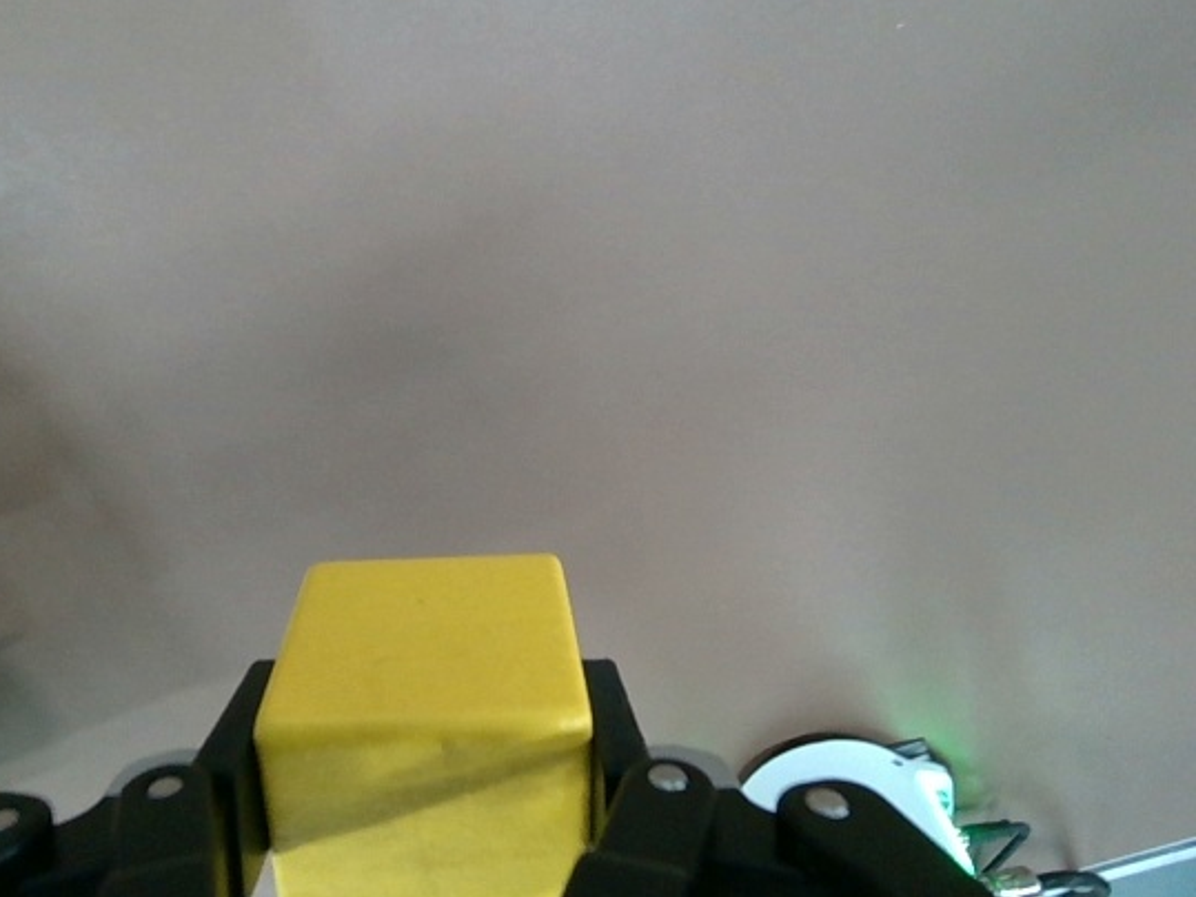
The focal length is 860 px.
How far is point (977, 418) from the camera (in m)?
0.534
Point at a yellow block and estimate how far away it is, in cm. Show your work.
Position in the image: (424, 716)
Edge pixels: (256, 736), (589, 736)
Apparent size = 589 - 256 = 333 px
True size ≈ 4.9 cm
Depth = focal length × true size / apparent size = 860 × 4.9 / 333 = 12.7 cm
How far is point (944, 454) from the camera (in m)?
0.543
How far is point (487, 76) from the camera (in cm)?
45.7
